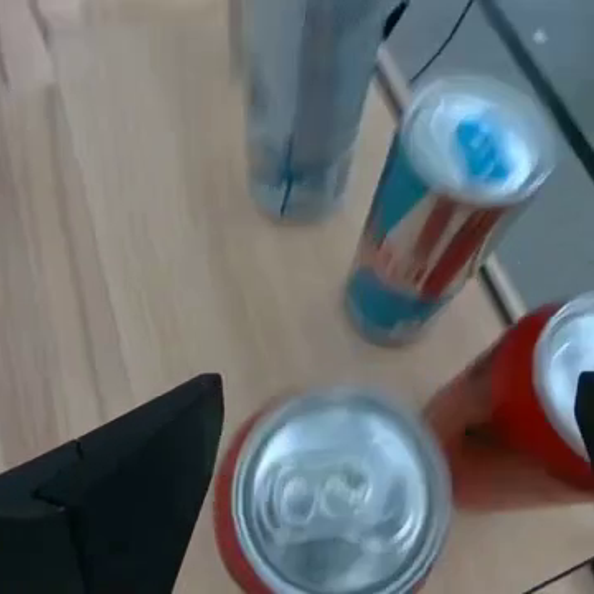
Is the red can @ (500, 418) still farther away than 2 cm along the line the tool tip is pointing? yes
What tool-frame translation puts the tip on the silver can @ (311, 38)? 2.8 cm left, then 7.8 cm up, then 12.7 cm forward
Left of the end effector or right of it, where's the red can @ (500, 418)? right
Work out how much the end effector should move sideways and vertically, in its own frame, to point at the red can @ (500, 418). 3.6 cm right, then 4.1 cm down
